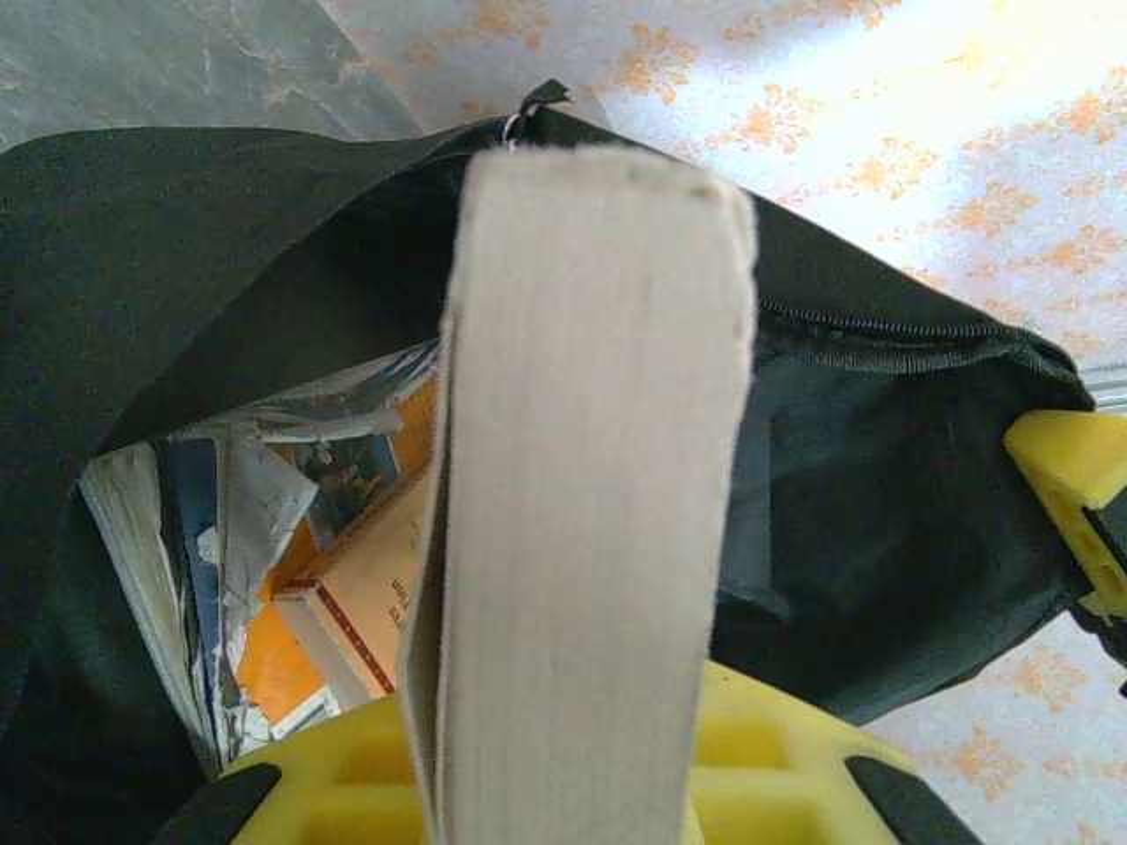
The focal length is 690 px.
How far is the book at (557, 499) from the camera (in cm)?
4.5
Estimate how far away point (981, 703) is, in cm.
61.7
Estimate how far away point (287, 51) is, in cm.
37.2
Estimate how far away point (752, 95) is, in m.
0.445
